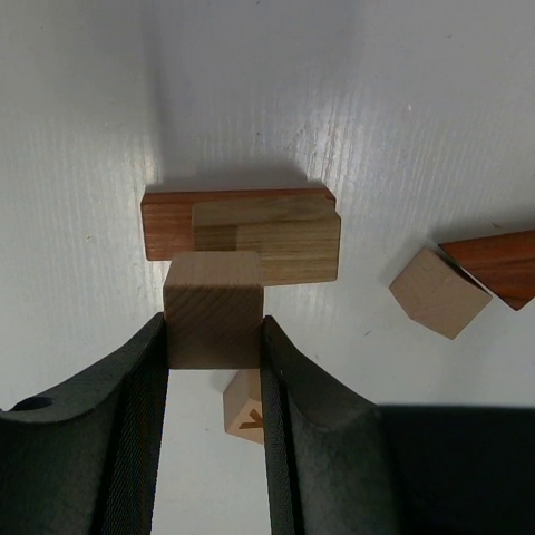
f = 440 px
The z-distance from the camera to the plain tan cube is 137 millimetres.
